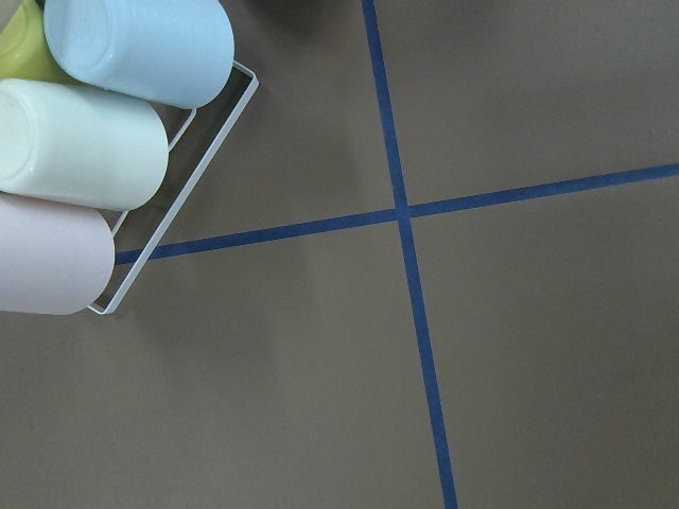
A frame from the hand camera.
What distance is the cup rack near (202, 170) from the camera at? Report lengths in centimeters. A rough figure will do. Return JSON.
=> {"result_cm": 40}
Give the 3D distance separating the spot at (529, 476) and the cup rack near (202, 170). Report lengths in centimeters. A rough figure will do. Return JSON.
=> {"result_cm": 36}
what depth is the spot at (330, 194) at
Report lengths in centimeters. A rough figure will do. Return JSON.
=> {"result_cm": 40}
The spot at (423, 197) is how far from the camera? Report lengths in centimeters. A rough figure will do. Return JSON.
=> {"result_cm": 40}
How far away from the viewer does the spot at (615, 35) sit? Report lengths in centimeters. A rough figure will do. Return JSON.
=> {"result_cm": 40}
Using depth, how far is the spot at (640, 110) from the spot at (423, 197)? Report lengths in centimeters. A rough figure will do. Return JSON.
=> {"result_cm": 19}
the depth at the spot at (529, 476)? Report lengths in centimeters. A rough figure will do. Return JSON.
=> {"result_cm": 39}
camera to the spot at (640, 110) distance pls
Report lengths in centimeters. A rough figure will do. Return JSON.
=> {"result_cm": 40}
